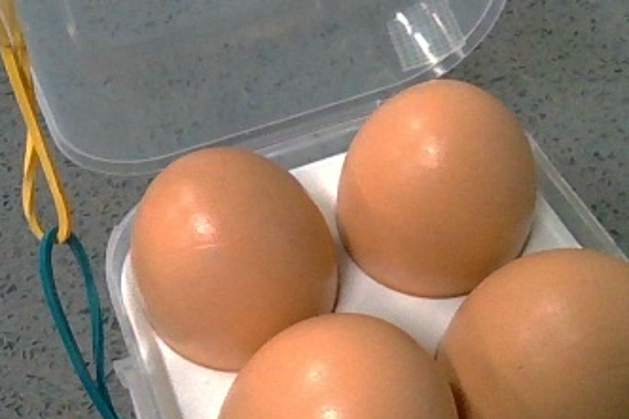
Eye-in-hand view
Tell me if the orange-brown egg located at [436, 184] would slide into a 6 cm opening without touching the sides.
yes
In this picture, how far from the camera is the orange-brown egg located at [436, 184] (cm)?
14.3 cm
